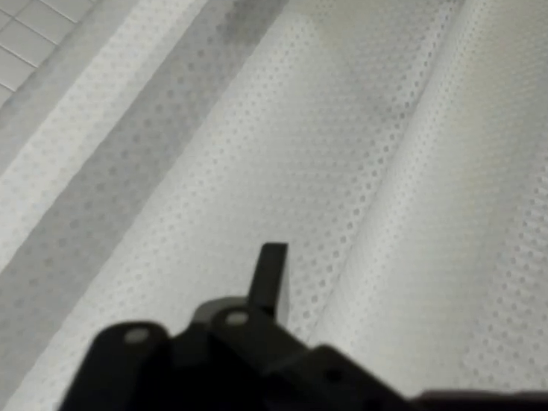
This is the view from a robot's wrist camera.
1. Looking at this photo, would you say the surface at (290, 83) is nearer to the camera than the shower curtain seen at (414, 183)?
yes
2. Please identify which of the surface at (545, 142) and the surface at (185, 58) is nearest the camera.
Pretty sure it's the surface at (185, 58).
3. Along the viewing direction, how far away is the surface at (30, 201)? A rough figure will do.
The depth is 0.25 m.
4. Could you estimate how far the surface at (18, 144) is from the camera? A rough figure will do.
Estimated at 0.26 m.
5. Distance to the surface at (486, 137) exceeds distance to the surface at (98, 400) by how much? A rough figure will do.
The gap is 0.31 m.
